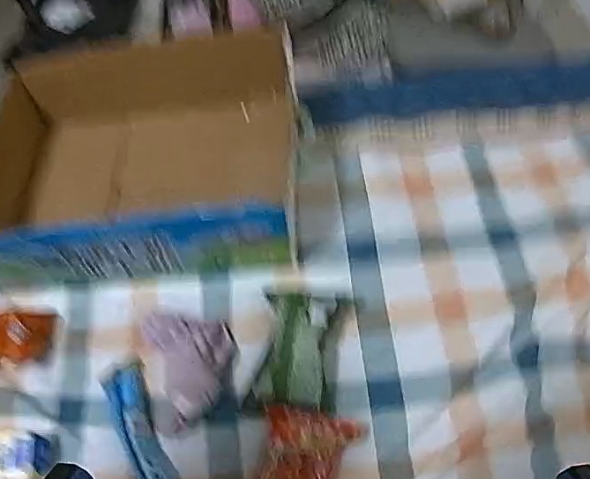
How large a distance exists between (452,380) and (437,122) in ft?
1.04

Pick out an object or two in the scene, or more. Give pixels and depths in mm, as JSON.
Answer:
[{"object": "orange packet", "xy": [15, 336], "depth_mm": 470}, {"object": "green packet", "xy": [297, 350], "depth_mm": 481}, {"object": "checked table", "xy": [548, 332], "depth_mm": 494}, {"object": "red packet", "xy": [302, 473], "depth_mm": 412}, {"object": "long blue packet", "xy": [149, 451], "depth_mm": 435}, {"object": "yellow-blue pack", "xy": [2, 473], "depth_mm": 446}]

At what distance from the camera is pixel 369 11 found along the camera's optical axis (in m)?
1.11

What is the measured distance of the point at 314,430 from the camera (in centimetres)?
43.3

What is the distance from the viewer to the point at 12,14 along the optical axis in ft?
6.93

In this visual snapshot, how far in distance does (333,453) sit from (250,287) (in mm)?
183

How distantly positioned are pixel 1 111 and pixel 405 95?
1.578ft

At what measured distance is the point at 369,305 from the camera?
0.52 m

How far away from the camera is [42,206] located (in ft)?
1.90

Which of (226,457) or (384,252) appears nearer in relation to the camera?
(226,457)

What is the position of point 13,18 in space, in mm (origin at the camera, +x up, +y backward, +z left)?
(1040, -2093, 1274)

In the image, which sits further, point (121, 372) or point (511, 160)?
point (511, 160)

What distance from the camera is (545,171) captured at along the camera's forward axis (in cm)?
59.5

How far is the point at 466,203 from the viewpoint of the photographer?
580mm

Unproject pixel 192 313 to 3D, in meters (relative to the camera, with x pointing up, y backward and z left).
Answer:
(-0.071, -0.520, 0.100)

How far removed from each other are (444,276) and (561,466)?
223mm

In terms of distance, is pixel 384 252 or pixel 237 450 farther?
pixel 384 252

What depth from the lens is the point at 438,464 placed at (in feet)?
1.45
